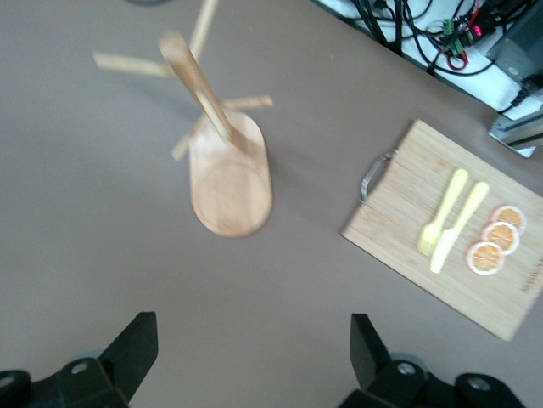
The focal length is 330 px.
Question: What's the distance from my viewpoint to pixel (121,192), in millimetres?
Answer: 586 millimetres.

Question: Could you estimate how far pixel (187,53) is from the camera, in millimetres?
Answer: 303 millimetres.

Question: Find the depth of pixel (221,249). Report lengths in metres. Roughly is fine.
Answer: 0.58 metres.

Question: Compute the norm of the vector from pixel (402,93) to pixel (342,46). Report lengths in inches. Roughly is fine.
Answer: 5 inches.

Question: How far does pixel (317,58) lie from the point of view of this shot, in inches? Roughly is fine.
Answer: 23 inches.

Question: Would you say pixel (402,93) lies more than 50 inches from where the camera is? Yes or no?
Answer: No.

